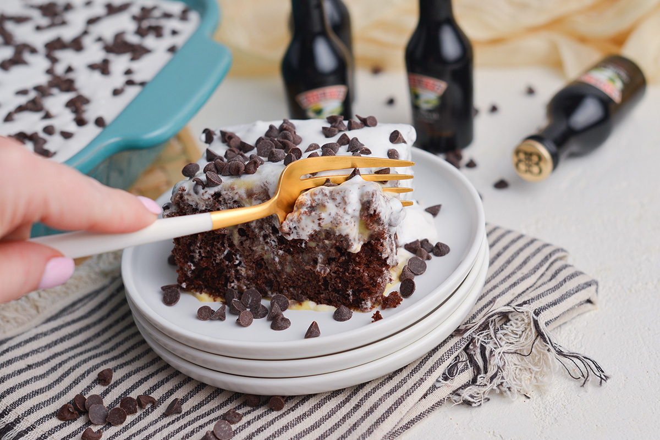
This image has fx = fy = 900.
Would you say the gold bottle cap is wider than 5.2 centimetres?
no
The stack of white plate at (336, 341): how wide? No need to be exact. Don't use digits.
fourteen centimetres
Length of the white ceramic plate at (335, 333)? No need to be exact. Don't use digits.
fifteen centimetres
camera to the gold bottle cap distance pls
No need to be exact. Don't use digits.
fifty-one centimetres
